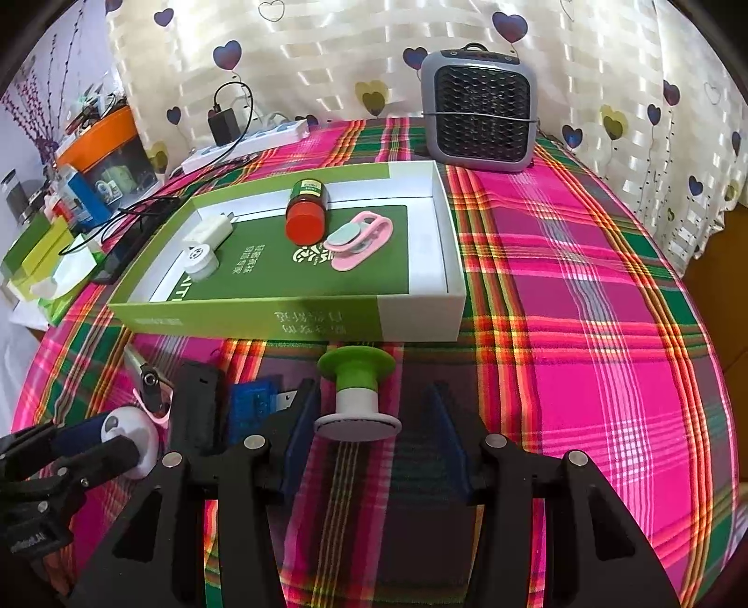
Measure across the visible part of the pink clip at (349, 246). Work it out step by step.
True size ~ 4.6 cm
Opposite edges: (331, 262), (385, 217)
Size in pixels = sqrt((385 - 331)**2 + (262 - 217)**2) = 70 px
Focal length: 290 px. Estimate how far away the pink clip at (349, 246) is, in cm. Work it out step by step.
Distance = focal length * true size / size in pixels = 290 * 4.6 / 70 = 19.1 cm
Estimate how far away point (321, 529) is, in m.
0.092
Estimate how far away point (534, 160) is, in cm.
28.5
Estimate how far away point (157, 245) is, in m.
0.197
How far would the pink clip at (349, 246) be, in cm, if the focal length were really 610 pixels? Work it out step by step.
Distance = focal length * true size / size in pixels = 610 * 4.6 / 70 = 40.1 cm
